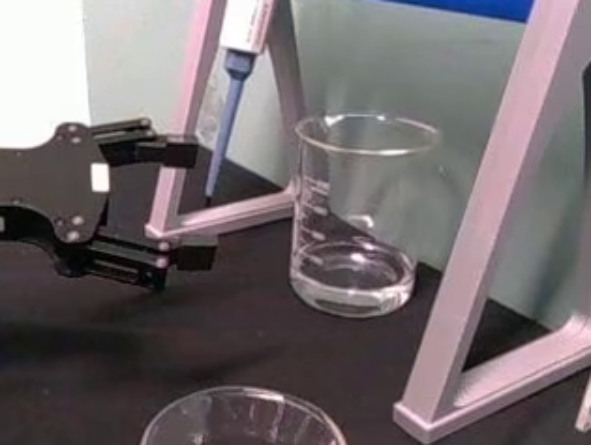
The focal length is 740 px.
**Question:** Depth to the surface at <194, 320>, please.
**Answer:** Looking through the camera, the surface at <194, 320> is about 0.480m away.

**Question:** Please tell me the depth of the surface at <19, 350> as seen from the camera.
**Answer:** The surface at <19, 350> is at a depth of 0.431m.

**Question:** What's the depth to the surface at <241, 177>?
**Answer:** The camera is separated from the surface at <241, 177> by 0.731m.

